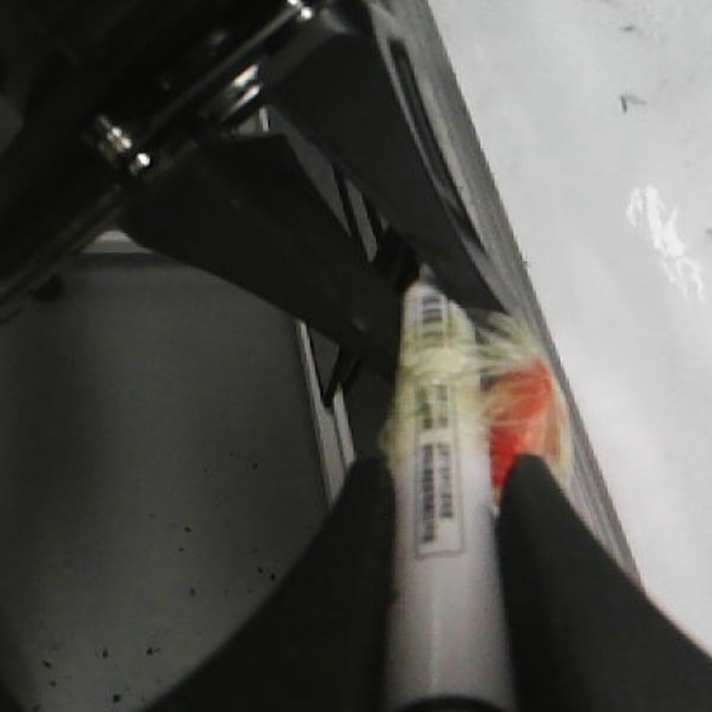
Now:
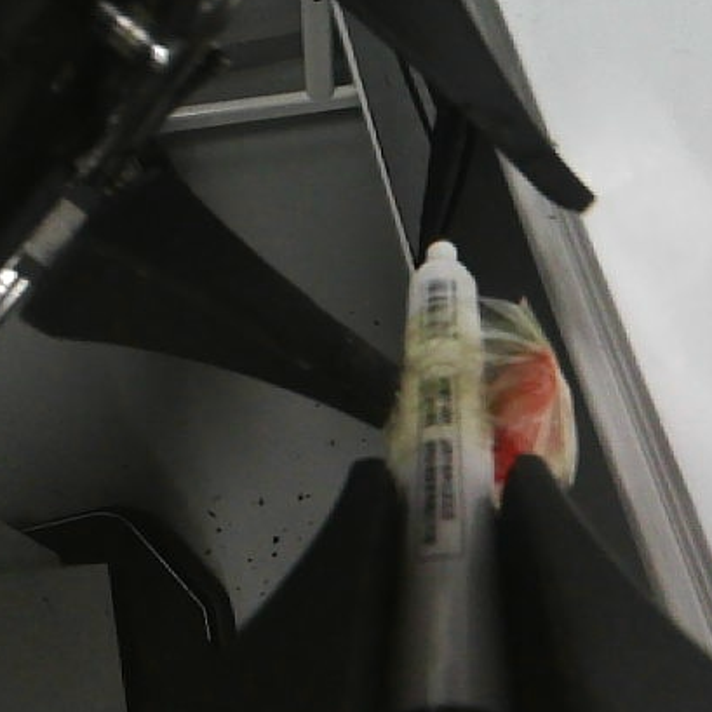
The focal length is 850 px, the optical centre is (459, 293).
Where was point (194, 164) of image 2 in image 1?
[89, 289]
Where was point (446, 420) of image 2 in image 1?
moved
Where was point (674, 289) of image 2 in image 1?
[631, 395]
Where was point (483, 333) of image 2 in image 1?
moved
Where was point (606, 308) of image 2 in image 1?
[568, 409]
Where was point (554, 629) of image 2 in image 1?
on the gripper
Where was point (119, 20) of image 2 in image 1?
moved
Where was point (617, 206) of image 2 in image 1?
[581, 322]
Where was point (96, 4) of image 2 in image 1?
moved
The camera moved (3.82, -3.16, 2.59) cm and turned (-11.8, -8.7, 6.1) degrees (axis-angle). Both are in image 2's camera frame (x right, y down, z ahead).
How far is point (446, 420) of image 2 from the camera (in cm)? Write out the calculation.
Match in image 1: it moved, so can't triangulate
Depth by eye ≈ 12.2 cm
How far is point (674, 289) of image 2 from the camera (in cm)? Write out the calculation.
Match in image 1: (631, 395)
Lens distortion: small
Corrected for the turn = (631, 395) rotated by (11.8, 8.7, -6.1) degrees = (772, 193)
Parallax in x = 772 - 674 = 98 px
Pixels from centre = 772 - 459 = 313 px
Depth = (focal length · move right - pixels from centre · move ahead) / parallax = (850 · 3.82 - 313 · 2.59) / 98 = (3247 - 810.67) / 98 = 2436.33 / 98 = 24.9 cm
